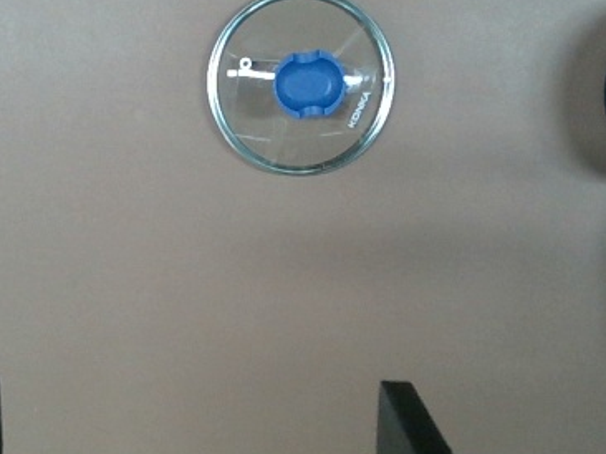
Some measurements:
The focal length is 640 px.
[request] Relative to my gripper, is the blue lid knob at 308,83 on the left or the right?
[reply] Right, judging by the image.
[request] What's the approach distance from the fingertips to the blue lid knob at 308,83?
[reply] 39.9 centimeters along the approach axis.
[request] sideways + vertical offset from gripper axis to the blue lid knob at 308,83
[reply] The gripper should go 7.7 centimeters to the right and 10.6 centimeters up.
